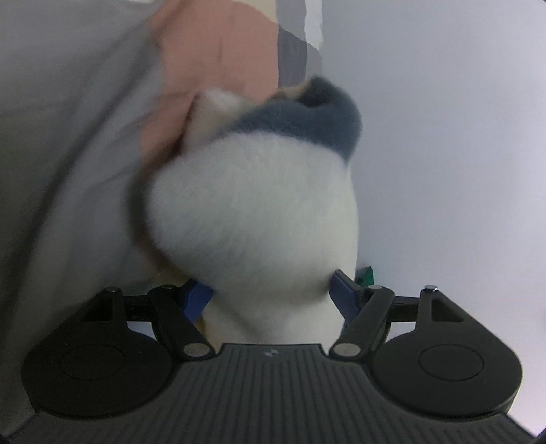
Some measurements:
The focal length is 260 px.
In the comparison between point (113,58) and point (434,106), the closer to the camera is point (113,58).
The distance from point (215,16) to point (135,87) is 9 cm.
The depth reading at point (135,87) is 9 cm.
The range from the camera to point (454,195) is 102 cm.
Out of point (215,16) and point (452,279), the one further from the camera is point (452,279).
